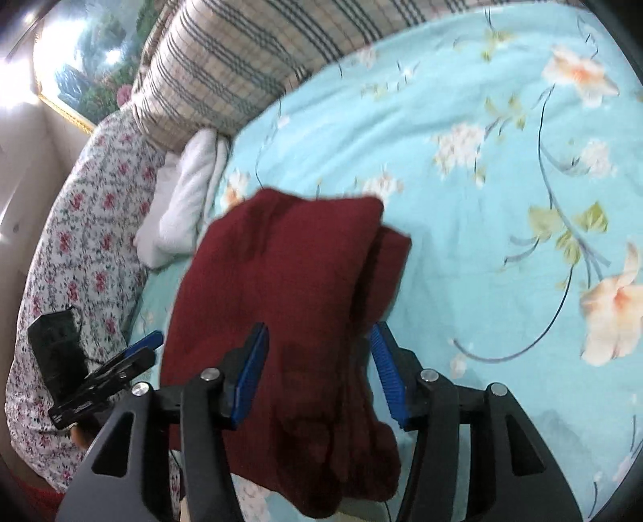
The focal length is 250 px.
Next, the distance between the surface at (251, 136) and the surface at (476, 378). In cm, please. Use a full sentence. The distance from the surface at (251, 136) to the surface at (476, 378) is 52.2 cm.
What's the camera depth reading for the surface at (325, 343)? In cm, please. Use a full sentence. From the lens, the surface at (325, 343) is about 14.1 cm away.
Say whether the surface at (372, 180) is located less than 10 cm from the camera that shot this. no
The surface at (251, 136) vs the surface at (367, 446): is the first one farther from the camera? yes
